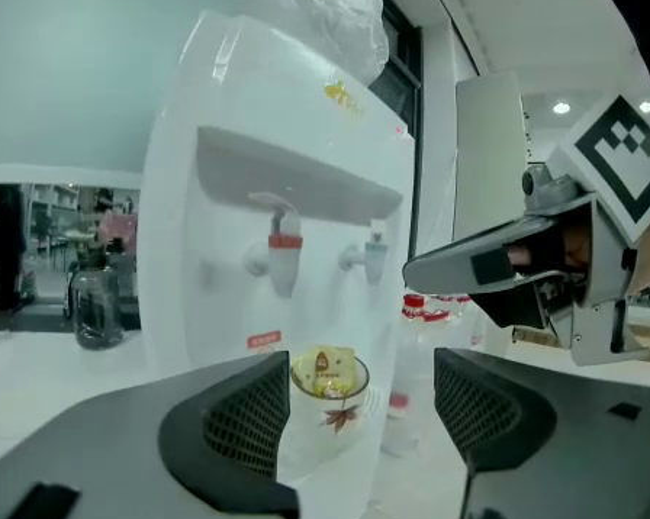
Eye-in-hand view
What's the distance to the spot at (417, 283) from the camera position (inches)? I'd say 6.3 inches.
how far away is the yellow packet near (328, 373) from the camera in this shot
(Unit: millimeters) Looks like 204 millimeters.
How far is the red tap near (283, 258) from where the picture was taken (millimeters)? Around 164 millimeters.
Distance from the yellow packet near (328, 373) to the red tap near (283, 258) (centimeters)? Somewhere around 12.3 centimeters.
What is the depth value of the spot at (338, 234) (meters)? About 0.259 meters.
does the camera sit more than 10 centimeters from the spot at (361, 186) Yes.
